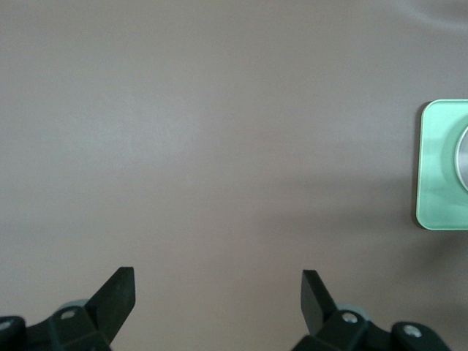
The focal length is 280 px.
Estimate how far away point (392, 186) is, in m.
0.584
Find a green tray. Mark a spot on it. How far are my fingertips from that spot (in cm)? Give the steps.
Where the fingertips would meet: at (218, 285), depth ~ 16.4 cm
Green tray: at (442, 165), depth ~ 57.8 cm
Ahead = object depth - fingertip depth = 57.8 - 16.4 = 41.4 cm
Right of the fingertips ~ 43.5 cm
Down from the fingertips ~ -8.9 cm
Distance = sqrt(ahead**2 + right**2 + down**2) = sqrt(41.4**2 + 43.5**2 + (-8.9)**2) = 60.7 cm
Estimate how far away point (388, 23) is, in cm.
55.9
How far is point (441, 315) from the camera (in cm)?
60.5
